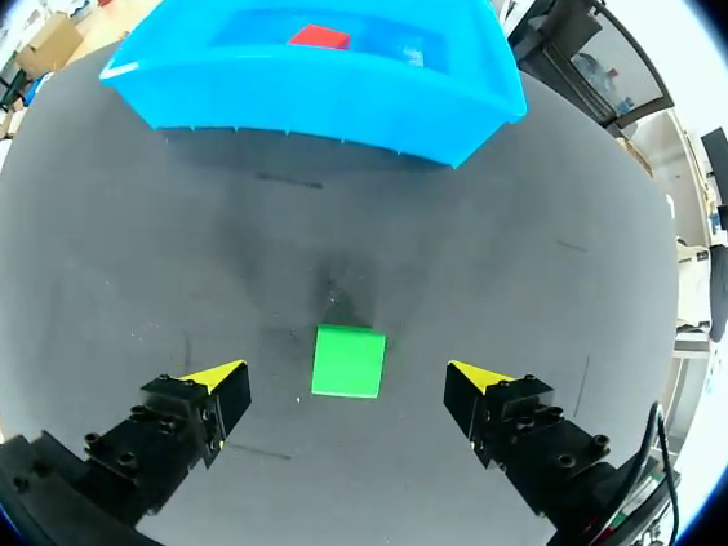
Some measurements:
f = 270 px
(1) Straight-line distance, the blue plastic box at (323, 103) to the green cube at (350, 360) in inches?
Solution: 4.7
(2) Depth comparison between the blue plastic box at (323, 103) and the spot at (364, 154): which is farther?
Solution: spot at (364, 154)
(3) Which one is more distant from the lens: the green cube at (350, 360) or the spot at (301, 132)?
Solution: spot at (301, 132)
(4) Judge whether the spot at (294, 319) lies more than 12 inches away from the camera.
Solution: No
(5) depth of the spot at (244, 371)
Use inches.
Solution: 3.8
